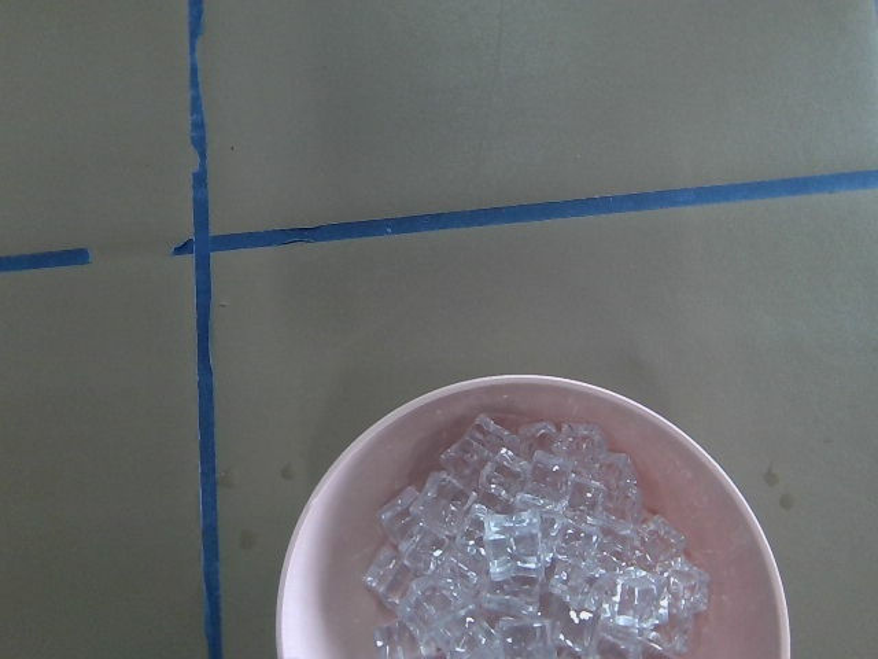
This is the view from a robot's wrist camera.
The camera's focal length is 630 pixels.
Would you mind estimating how wide the ice at (443, 501) is (m)?
Answer:
The real width of the ice at (443, 501) is roughly 0.024 meters.
